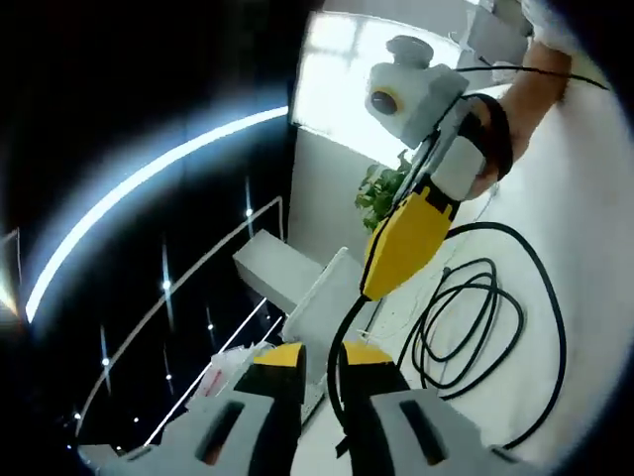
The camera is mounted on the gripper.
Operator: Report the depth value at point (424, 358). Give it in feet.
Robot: roughly 0.7 feet
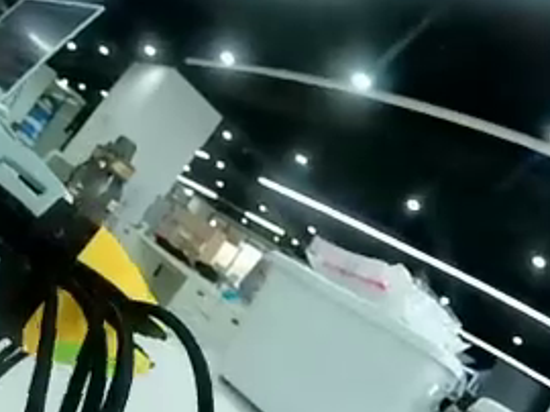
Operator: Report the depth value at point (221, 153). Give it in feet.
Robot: roughly 19.2 feet
